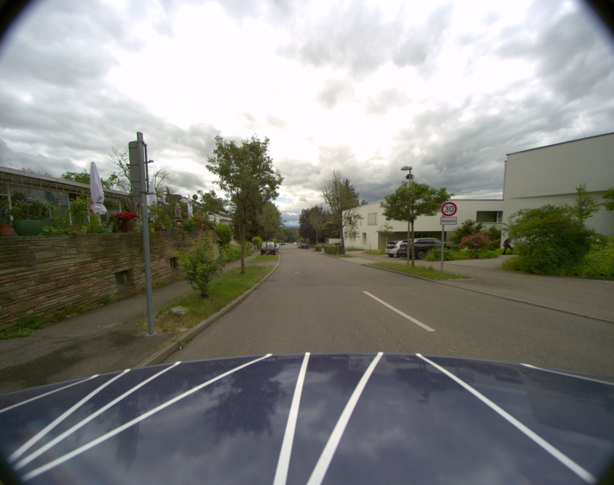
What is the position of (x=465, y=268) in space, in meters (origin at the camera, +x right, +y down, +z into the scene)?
(8.70, 1.31, 11.92)

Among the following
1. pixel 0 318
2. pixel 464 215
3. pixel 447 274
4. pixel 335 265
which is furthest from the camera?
pixel 464 215

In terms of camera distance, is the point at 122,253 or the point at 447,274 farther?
the point at 447,274

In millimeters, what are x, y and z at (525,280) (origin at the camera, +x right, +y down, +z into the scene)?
(8355, 1377, 8269)

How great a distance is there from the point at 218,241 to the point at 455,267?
53.2 ft

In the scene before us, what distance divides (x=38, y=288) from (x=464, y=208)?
132 feet

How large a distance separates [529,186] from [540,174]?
1.13 m

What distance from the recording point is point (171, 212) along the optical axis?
24496 mm

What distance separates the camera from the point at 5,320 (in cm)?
366

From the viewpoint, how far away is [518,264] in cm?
977

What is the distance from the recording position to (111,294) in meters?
5.91

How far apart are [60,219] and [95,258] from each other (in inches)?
46.6

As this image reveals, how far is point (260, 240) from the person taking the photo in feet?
142

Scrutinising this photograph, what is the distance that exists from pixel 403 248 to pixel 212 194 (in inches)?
573

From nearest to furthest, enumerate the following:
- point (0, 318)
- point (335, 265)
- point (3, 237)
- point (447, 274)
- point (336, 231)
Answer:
point (0, 318)
point (3, 237)
point (447, 274)
point (335, 265)
point (336, 231)

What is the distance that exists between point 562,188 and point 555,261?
14643mm

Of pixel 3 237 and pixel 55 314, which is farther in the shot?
pixel 55 314

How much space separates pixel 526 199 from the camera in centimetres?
1907

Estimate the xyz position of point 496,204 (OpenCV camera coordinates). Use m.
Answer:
(28.47, -6.01, 32.58)

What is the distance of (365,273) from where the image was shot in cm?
1137

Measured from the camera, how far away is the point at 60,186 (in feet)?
32.6

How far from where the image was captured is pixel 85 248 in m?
5.28

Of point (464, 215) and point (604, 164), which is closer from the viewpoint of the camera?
point (604, 164)
